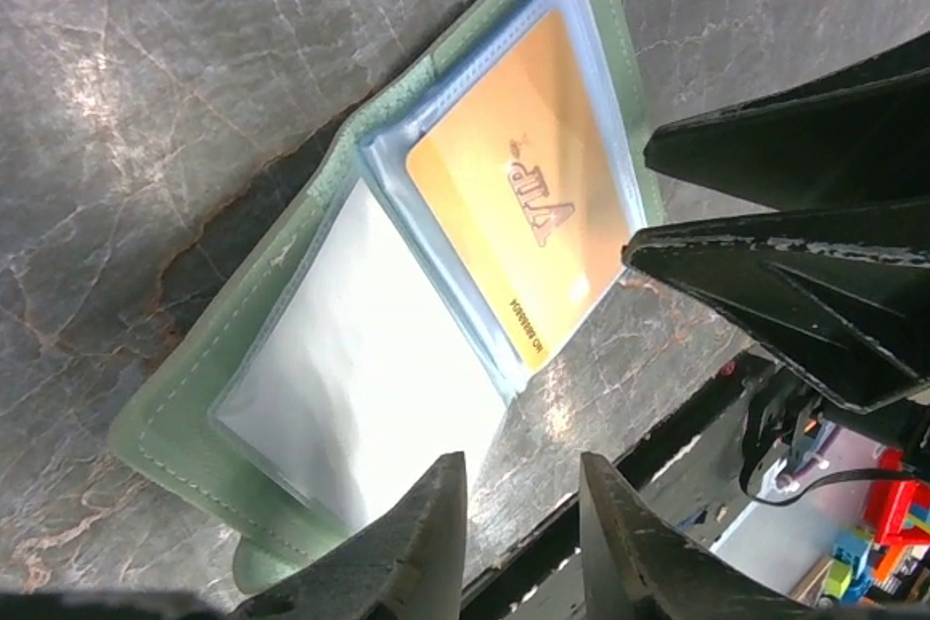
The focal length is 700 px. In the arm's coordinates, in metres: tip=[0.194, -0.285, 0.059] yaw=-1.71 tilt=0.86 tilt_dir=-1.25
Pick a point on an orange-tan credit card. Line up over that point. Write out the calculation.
Orange-tan credit card: pixel (508, 166)
Spot straight below the gripper: (401, 395)
Offset right in the image ≈ 0.036 m
Offset up in the image ≈ 0.051 m
Image right, in the arm's axes = (cos(yaw), sin(yaw)) = (cos(-1.71), sin(-1.71)) = (-0.139, -0.990)
Image up, in the arm's axes = (-sin(yaw), cos(yaw)) = (0.990, -0.139)
Move = offset right · image right + offset up · image up = 0.036 · (-0.139, -0.990) + 0.051 · (0.990, -0.139) = (0.045, -0.043) m
New position = tip + move = (0.194, -0.285) + (0.045, -0.043) = (0.239, -0.328) m
Length of the move = √(0.045² + (-0.043)²) = 0.062 m
Lined up already (within 0.02 m)? 0.062 ≥ 0.02, so no
